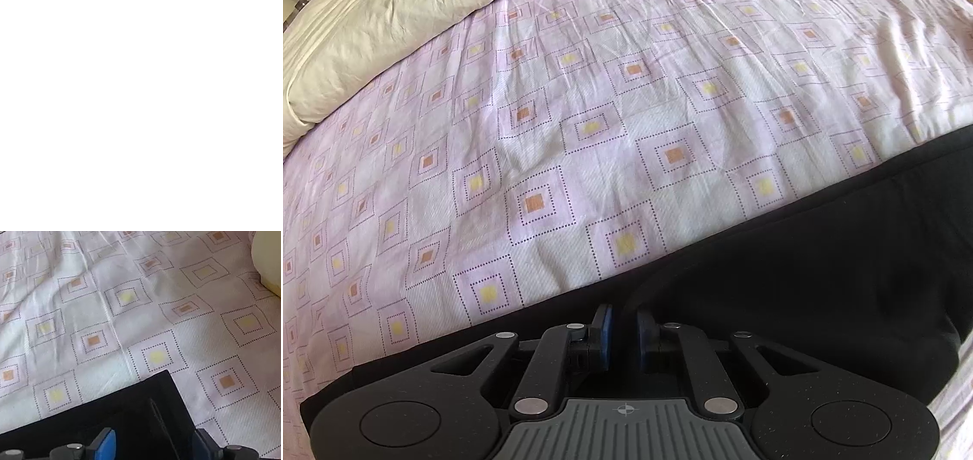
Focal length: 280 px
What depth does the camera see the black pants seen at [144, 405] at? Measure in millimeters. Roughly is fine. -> 196 millimetres
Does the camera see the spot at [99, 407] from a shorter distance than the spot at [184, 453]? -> no
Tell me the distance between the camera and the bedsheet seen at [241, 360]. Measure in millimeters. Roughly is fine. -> 209 millimetres
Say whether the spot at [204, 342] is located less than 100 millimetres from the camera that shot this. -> no
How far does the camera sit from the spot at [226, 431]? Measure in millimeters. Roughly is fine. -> 179 millimetres
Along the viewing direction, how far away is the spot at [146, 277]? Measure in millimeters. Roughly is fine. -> 278 millimetres
